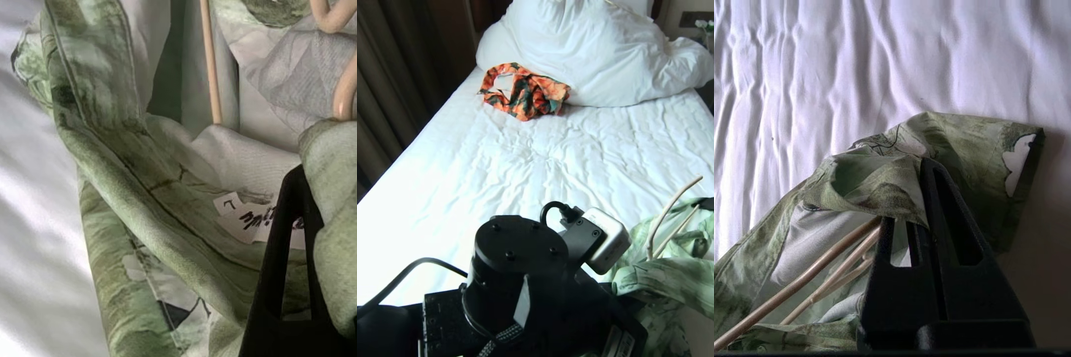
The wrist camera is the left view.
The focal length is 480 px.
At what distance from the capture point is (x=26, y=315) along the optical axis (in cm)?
28.8

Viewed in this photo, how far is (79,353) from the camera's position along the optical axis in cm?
28.2

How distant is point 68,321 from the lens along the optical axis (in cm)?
28.9

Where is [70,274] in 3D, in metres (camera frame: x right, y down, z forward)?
(-0.062, 0.058, 0.300)

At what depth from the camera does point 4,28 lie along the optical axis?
14.65 inches

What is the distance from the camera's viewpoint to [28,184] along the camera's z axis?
1.050 ft

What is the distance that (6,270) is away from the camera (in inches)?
11.73

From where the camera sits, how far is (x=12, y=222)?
1.015 feet

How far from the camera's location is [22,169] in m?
0.32

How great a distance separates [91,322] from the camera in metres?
0.29
